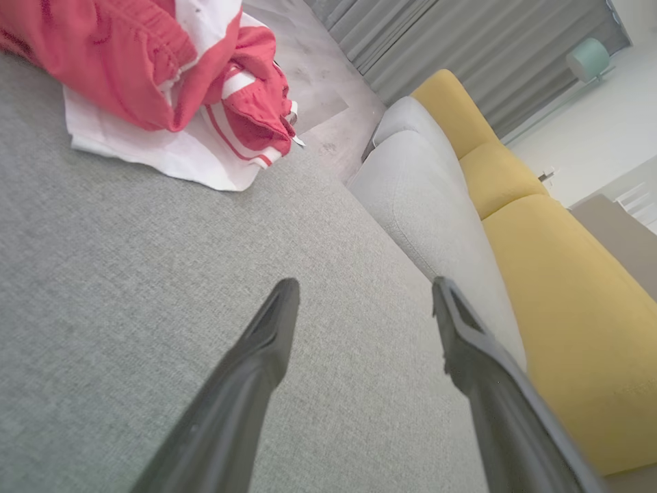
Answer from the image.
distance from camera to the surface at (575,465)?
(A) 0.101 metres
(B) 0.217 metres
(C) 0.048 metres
(C) 0.048 metres
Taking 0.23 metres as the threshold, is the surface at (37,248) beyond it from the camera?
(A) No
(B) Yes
(A) No
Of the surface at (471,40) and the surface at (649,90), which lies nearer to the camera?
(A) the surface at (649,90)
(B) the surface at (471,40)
(A) the surface at (649,90)
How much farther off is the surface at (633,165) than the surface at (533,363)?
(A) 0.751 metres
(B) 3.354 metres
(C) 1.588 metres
(A) 0.751 metres
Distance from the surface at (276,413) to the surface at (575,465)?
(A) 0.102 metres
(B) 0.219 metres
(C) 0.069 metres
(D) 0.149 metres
(D) 0.149 metres
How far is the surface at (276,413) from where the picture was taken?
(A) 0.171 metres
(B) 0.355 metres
(A) 0.171 metres
